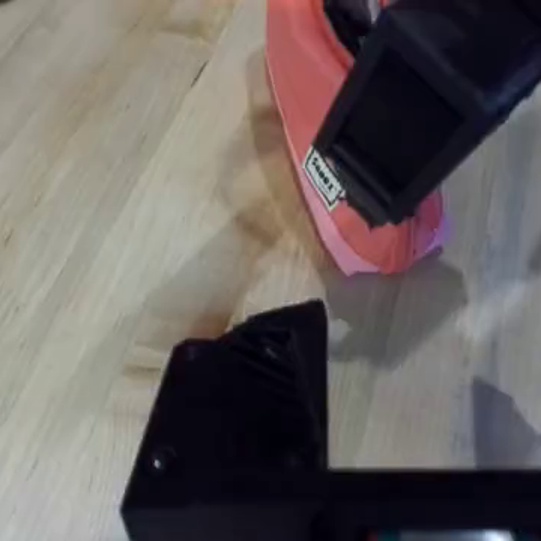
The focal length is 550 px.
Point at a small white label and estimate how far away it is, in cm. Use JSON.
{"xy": [320, 178], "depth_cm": 32.2}
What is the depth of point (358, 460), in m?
0.290
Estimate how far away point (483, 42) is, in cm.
15.3
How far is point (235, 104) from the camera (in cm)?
39.5
